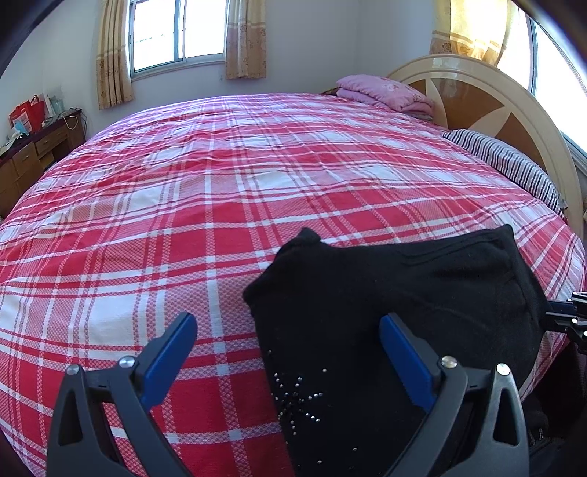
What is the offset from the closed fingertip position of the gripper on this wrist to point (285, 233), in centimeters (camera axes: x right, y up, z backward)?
(0.0, 4.9, -6.8)

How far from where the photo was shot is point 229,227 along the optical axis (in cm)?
20.0

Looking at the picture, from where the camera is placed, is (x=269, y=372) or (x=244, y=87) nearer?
(x=269, y=372)

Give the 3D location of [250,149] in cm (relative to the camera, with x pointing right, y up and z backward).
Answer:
(-6.1, 16.9, -34.7)

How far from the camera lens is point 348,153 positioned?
1.177 feet

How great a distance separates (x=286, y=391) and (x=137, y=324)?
107 millimetres

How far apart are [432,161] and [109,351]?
60.7 cm

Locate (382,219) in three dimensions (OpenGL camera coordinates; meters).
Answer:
(0.100, 0.033, -0.220)

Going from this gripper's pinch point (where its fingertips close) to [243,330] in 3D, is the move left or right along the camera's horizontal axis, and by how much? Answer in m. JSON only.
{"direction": "left", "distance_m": 0.027}

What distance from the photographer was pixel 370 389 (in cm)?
10.5

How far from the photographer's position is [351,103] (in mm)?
984

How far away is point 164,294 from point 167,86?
233.8 cm

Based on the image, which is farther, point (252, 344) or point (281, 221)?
point (281, 221)

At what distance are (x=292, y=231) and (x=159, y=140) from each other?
1.401 ft

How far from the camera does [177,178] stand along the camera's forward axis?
264mm

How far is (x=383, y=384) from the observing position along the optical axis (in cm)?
10.5

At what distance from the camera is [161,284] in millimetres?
149

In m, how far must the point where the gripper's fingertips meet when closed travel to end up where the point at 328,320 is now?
0.028

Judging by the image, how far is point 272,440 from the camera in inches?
3.41

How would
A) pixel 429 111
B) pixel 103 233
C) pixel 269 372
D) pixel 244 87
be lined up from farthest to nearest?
pixel 244 87, pixel 429 111, pixel 103 233, pixel 269 372

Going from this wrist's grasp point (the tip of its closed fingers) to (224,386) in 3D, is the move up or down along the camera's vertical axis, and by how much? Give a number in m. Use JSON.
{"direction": "down", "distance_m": 0.041}

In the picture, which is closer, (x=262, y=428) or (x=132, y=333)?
(x=262, y=428)

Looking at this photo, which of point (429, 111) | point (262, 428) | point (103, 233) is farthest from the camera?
point (429, 111)

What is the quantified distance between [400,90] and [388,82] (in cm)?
11.3

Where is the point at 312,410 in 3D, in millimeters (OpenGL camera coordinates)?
(14, -87, -100)

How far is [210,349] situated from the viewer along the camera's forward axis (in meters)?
0.121

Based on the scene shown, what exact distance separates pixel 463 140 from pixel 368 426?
105.3 centimetres
